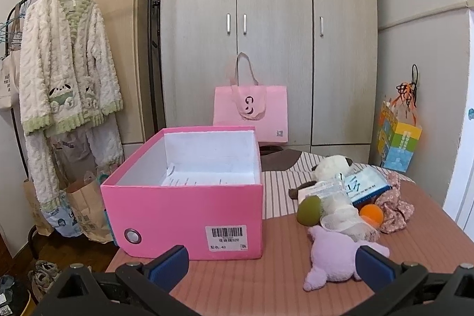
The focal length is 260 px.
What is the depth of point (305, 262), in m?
0.332
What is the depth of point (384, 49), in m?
1.108
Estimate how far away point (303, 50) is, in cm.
108.1
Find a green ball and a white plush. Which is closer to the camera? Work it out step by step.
Green ball: pixel (310, 210), depth ≈ 39.7 cm
White plush: pixel (331, 166), depth ≈ 47.7 cm
Comparison: 39.7 < 47.7
Answer: green ball
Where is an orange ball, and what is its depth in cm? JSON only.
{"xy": [370, 211], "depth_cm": 38.4}
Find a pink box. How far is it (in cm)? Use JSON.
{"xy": [189, 188], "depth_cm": 27.9}
